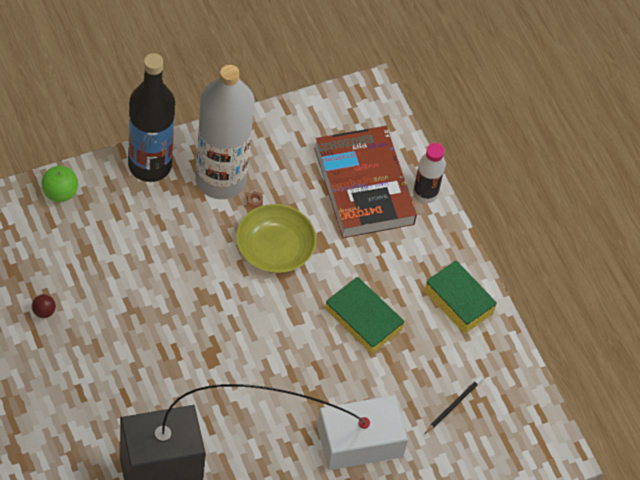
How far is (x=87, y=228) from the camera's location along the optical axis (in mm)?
3762

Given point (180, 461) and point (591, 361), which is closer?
point (180, 461)

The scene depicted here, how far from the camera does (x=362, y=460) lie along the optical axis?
356.1cm

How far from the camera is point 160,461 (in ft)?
11.112

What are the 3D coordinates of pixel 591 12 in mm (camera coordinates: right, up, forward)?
(645, 540, 5300)

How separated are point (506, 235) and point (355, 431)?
149.7 cm

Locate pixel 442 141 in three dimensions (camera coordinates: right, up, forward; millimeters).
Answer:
(278, 224, 5070)

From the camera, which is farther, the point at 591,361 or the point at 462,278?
the point at 591,361

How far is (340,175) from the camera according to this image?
382.2 cm

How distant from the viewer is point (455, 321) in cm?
371.6

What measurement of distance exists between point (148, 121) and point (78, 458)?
1.852 ft

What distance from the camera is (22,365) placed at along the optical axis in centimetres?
361.7

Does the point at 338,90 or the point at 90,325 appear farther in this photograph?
the point at 338,90

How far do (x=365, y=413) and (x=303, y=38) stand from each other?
1.801 m

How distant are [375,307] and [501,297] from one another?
8.79 inches

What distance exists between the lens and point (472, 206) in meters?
4.985

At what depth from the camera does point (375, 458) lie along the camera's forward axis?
3.566 metres
